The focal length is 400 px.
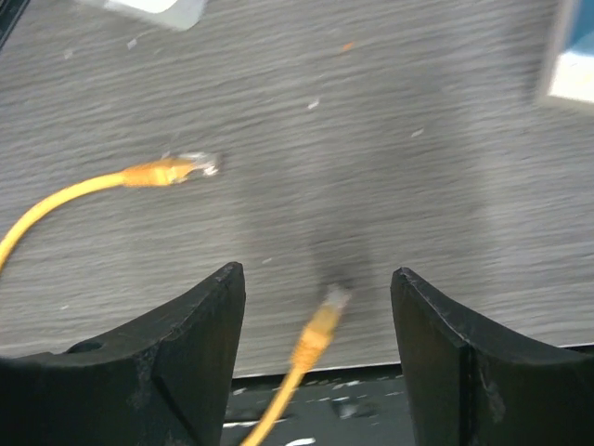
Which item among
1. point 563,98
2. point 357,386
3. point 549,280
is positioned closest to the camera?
point 563,98

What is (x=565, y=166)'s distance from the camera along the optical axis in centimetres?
16.7

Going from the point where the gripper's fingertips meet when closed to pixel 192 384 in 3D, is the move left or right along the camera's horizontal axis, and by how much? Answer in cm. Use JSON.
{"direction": "left", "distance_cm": 3.1}

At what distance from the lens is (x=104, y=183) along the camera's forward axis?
20.6cm

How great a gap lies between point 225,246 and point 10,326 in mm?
132

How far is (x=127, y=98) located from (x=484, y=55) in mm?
169

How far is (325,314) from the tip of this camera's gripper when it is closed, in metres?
0.049

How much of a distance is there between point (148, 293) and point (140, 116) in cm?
8.9

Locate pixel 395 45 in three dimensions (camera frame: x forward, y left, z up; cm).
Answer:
(17.7, -4.4, 8.0)

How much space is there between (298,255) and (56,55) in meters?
0.157

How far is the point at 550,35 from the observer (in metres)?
0.164

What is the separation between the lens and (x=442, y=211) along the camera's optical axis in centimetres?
17.9

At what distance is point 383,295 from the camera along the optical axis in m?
0.187

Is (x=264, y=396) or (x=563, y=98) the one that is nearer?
(x=563, y=98)

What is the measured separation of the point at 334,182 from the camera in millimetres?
188

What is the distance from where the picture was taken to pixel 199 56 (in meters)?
0.195

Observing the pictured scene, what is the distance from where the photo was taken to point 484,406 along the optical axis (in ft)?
0.204

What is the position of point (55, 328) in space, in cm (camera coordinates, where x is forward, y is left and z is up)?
(22.3, 12.9, -5.7)

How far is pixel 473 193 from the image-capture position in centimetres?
17.6

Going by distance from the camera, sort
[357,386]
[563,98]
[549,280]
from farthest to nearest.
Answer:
[357,386]
[549,280]
[563,98]

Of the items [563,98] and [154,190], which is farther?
[154,190]

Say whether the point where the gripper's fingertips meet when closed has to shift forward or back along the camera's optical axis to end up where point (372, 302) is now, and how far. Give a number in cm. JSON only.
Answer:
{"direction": "forward", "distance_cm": 4.0}

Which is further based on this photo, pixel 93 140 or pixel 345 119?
pixel 93 140

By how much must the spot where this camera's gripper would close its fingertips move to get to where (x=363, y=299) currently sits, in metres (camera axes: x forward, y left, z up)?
(0.040, -0.024, -0.017)

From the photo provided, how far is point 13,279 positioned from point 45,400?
0.213m

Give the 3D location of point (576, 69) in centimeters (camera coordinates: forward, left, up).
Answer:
(14.6, -10.8, 5.9)

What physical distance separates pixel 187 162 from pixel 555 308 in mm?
183
